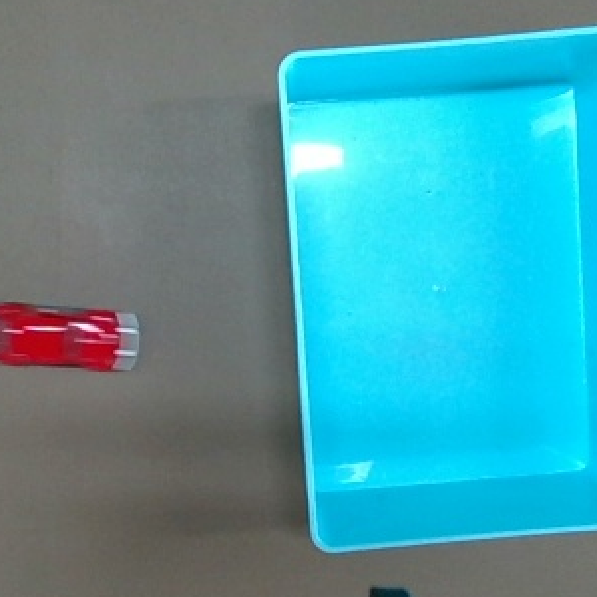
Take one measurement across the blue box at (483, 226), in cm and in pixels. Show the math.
True span: about 32.6 cm
Endpoints: (470, 39), (505, 536)
Span in the image = sqrt((505 - 470)^2 + (536 - 39)^2) = 498 px
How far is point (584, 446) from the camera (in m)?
0.59
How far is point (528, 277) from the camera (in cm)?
58.5
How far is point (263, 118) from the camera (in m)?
0.58
